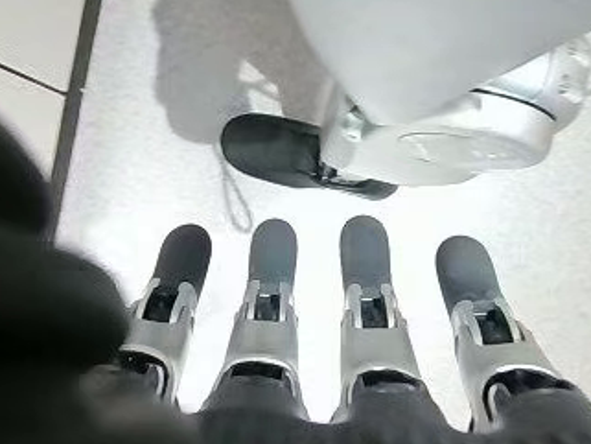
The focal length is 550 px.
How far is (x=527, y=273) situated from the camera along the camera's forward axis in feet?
1.688

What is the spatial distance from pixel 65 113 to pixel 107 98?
59 millimetres

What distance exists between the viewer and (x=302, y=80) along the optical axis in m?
0.500

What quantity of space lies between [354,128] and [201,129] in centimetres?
22.2

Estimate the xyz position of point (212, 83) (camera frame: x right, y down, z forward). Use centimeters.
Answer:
(-7.5, -12.5, 49.5)

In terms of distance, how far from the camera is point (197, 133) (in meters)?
0.495

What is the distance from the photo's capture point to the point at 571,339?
0.517 meters

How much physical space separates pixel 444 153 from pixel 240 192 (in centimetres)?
24.5

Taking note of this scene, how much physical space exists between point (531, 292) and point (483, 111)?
317 millimetres

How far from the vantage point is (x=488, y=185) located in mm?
513

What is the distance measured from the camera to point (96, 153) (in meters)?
0.488

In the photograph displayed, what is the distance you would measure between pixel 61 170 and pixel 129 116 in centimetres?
7.6

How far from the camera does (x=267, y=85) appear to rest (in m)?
0.499

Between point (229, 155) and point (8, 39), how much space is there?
0.191 metres

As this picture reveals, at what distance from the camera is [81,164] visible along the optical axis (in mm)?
487

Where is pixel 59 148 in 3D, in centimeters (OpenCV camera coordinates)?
(-19.7, -6.2, 45.0)

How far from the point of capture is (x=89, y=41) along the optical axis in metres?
0.467

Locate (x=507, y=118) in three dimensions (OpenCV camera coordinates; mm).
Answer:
(95, -46, 252)
